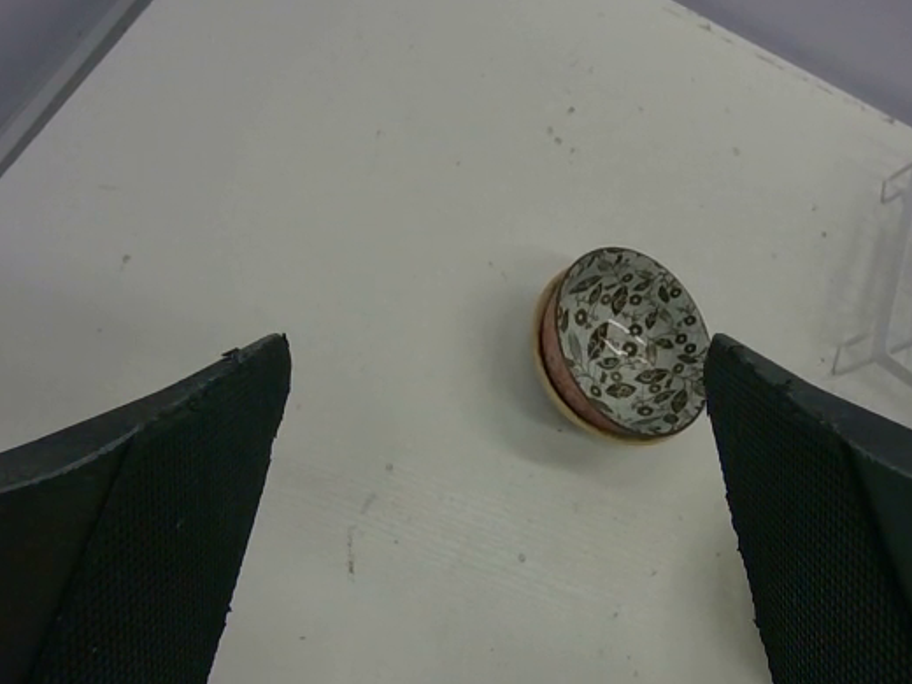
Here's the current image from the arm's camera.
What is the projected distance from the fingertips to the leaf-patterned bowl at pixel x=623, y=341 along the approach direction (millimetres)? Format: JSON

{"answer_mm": 190}

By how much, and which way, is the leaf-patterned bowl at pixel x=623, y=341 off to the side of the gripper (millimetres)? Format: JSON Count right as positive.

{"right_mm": 74}

